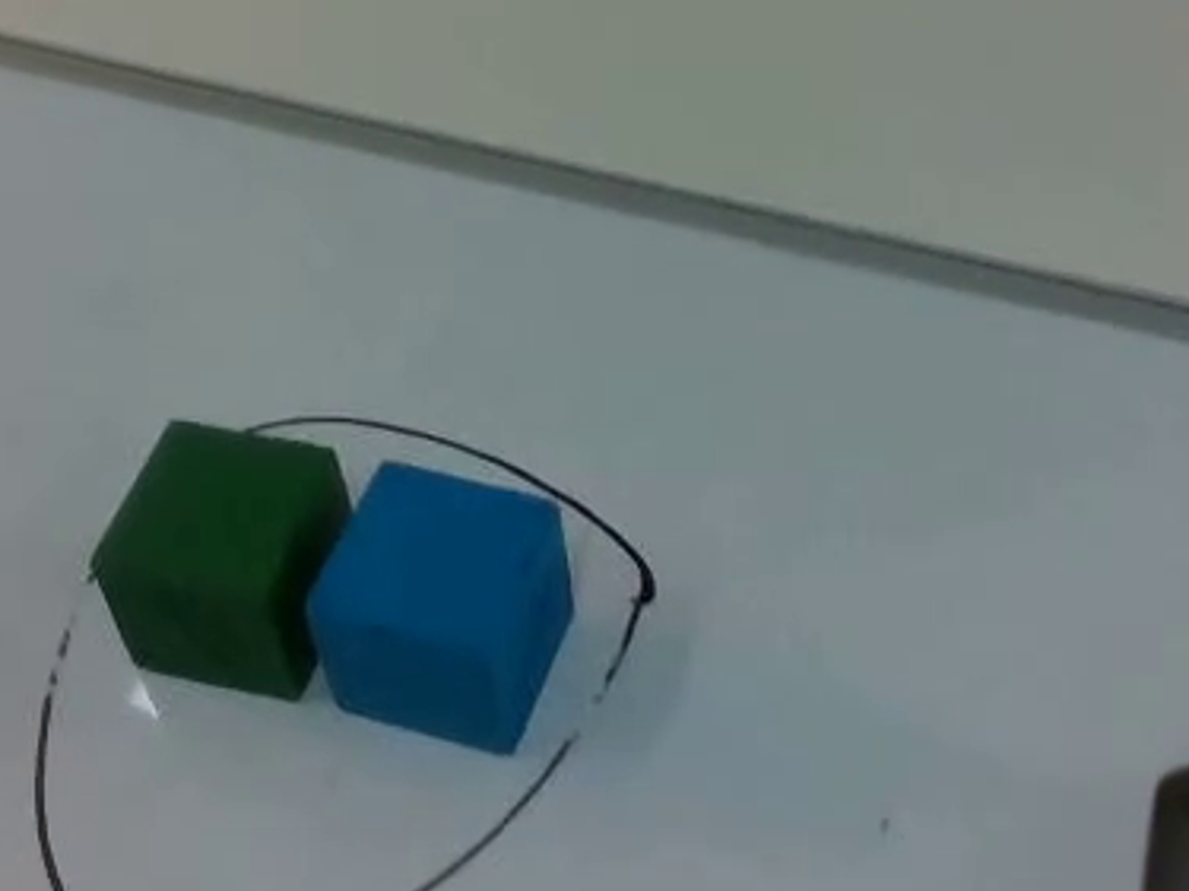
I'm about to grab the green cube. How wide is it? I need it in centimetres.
From the image, the width of the green cube is estimated at 5.4 centimetres.
